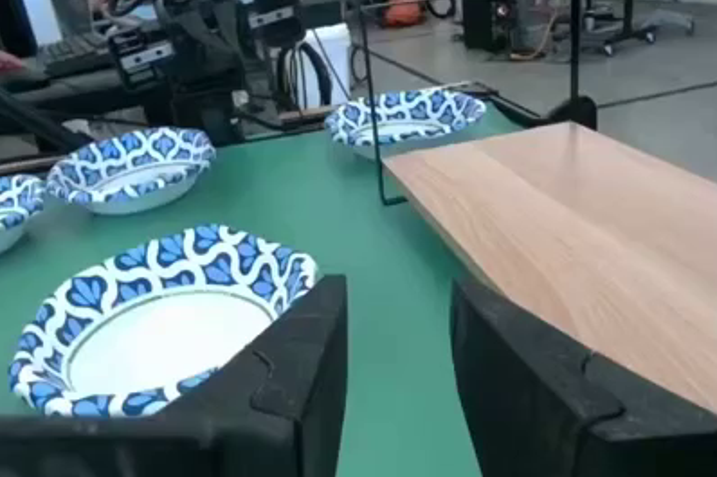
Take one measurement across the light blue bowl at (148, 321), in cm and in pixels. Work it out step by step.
Real size: about 17.9 cm
Edge pixels: (25, 401), (273, 243)
Size in the image = sqrt((273 - 25)^2 + (401 - 243)^2) = 294 px
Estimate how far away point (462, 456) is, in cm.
29.1
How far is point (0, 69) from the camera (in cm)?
112.2
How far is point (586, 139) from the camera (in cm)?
52.3
